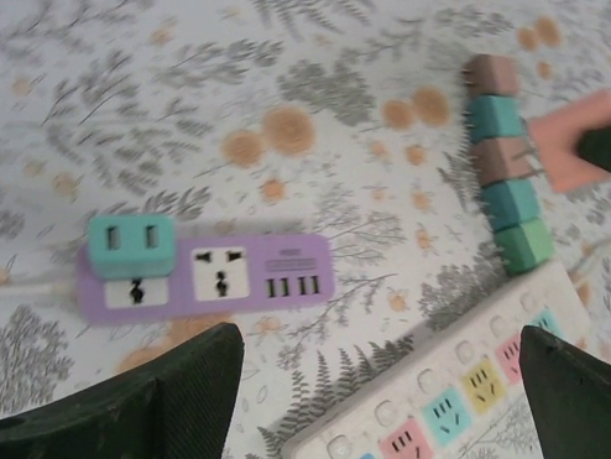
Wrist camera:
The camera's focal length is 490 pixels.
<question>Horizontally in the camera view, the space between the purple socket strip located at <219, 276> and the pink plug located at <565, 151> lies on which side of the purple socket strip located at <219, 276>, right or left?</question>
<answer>right</answer>
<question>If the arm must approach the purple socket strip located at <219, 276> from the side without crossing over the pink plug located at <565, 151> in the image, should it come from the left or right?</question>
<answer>left</answer>
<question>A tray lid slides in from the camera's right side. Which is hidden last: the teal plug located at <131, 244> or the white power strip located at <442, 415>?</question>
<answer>the teal plug</answer>
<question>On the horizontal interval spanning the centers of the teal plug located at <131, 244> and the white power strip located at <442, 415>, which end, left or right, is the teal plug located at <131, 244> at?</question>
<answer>left</answer>
